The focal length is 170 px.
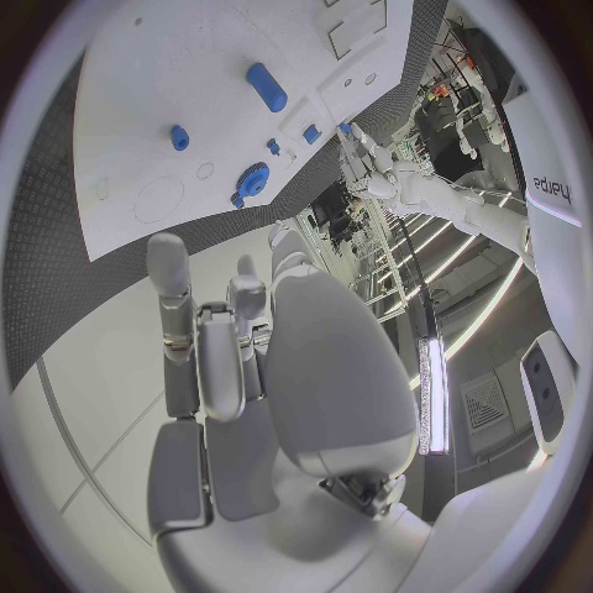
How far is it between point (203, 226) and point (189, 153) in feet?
0.552

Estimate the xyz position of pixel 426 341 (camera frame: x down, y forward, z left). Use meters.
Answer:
(0.148, 0.534, -0.548)

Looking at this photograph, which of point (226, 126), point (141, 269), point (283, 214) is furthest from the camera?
point (283, 214)

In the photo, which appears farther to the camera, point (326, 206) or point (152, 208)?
point (326, 206)

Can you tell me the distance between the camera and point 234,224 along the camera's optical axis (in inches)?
15.51

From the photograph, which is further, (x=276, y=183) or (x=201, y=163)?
(x=276, y=183)

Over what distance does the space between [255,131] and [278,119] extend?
34mm

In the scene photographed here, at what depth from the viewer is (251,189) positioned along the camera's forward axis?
254mm

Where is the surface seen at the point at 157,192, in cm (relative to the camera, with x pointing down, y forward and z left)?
(-9.5, 14.0, 15.2)

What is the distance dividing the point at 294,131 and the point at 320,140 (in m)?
0.103

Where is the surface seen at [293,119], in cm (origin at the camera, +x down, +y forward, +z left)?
(-19.3, 17.9, -0.3)

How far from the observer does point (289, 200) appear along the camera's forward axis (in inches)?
21.03

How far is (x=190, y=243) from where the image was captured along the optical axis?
0.309 m

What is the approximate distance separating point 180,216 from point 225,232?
0.192 metres

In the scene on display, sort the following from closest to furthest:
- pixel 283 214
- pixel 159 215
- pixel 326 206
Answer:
pixel 159 215, pixel 283 214, pixel 326 206

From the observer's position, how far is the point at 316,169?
1.401 feet

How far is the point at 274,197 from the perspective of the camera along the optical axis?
421 mm

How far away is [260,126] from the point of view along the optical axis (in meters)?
0.165

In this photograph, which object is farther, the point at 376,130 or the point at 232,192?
the point at 376,130

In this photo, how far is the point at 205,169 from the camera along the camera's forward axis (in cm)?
17.1

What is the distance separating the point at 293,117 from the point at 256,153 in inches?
2.70

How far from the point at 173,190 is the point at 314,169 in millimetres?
377

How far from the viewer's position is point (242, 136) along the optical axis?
16.3 centimetres
